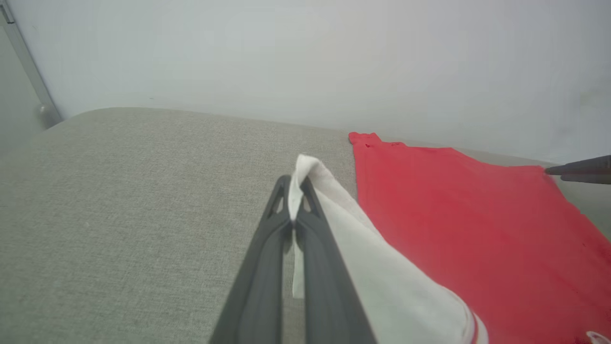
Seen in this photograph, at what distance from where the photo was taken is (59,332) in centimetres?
14.2

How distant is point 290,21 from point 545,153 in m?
0.808

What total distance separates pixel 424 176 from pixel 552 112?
1.864 ft

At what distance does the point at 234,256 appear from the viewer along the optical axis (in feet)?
0.651

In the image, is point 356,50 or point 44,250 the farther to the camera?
point 356,50

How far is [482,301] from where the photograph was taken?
194 millimetres

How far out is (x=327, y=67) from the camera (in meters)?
0.525

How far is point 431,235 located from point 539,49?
1.900 ft

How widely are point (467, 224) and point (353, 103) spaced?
0.387 m

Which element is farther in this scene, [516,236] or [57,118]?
[57,118]

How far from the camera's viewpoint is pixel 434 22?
0.469 meters

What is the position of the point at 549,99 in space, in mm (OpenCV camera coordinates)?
(628, -168, 560)

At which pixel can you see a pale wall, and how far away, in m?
(287, 58), 0.514 m

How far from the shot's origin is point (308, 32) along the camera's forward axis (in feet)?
1.589

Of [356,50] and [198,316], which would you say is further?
[356,50]

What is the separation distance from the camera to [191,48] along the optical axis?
1.660ft

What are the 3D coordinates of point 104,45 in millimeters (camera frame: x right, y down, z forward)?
(-447, -269, 502)

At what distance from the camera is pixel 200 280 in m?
0.181
